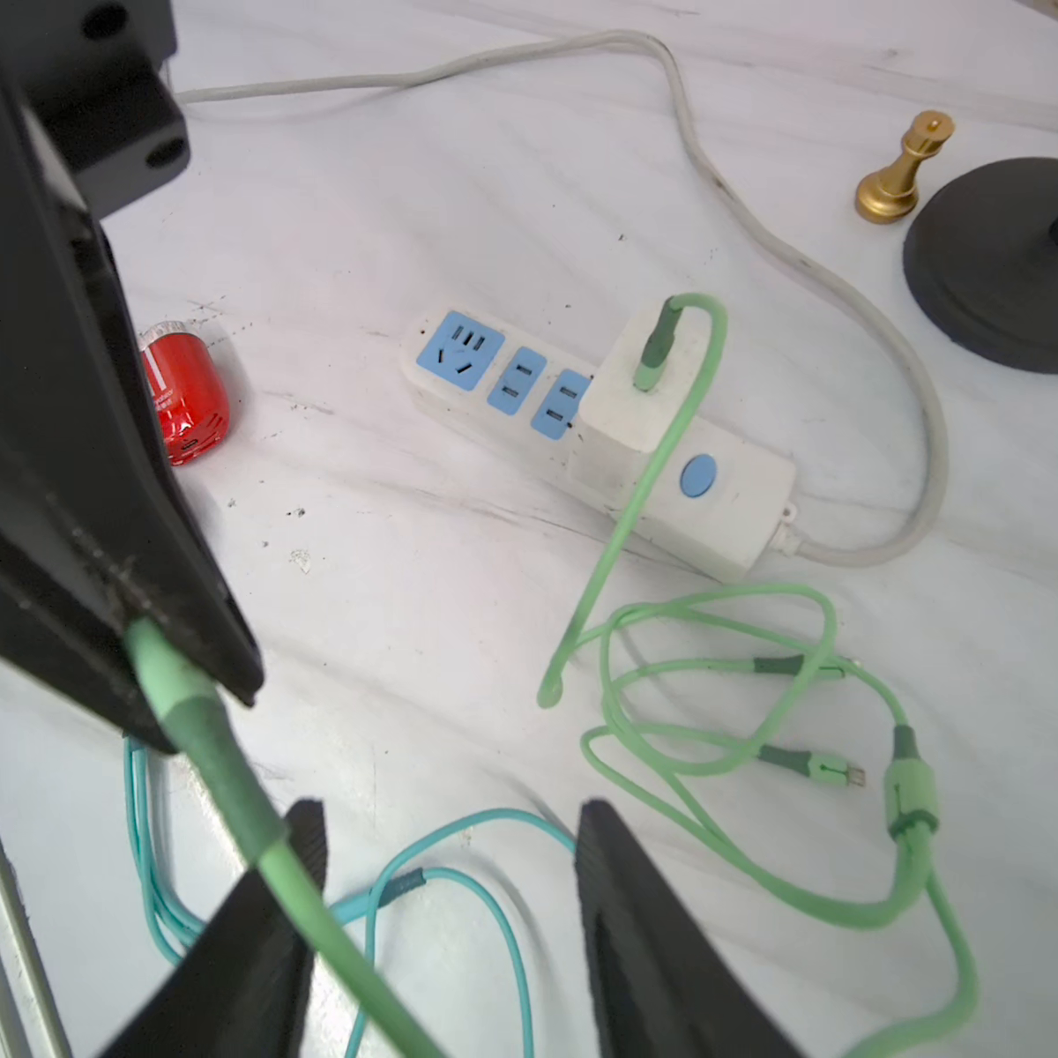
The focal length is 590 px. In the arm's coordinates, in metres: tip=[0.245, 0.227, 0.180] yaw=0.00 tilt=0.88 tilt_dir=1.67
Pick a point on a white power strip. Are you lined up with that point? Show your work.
White power strip: at (518, 394)
Spot straight below the gripper: (500, 806)
Gap right in the picture: about 0.014 m
Gap up in the picture: about 0.166 m
Picture right, in the arm's axes = (cos(yaw), sin(yaw)) = (cos(0.00), sin(0.00)) = (1.000, 0.000)
Picture up, in the arm's axes = (-sin(yaw), cos(yaw)) = (0.000, 1.000)
Move = gap right * picture right + gap up * picture up = 0.014 * (1.000, 0.000) + 0.166 * (0.000, 1.000) = (0.014, 0.166) m
Target = tip + move = (0.245, 0.227) + (0.014, 0.166) = (0.259, 0.393) m
Distance to move = sqrt(0.014^2 + 0.166^2) = 0.167 m
Lined up (within 0.02 m)? 0.167 >= 0.02, so no
